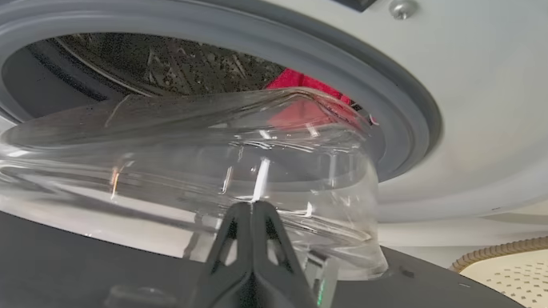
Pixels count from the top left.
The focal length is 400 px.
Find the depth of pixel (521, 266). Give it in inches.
About 17.8 inches.
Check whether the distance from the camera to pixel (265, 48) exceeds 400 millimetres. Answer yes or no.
No.
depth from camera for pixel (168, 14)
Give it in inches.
About 6.9 inches.
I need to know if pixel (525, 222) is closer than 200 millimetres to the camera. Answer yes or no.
No.
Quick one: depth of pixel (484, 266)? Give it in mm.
About 451 millimetres.
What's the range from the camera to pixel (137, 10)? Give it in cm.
About 17.6 centimetres.
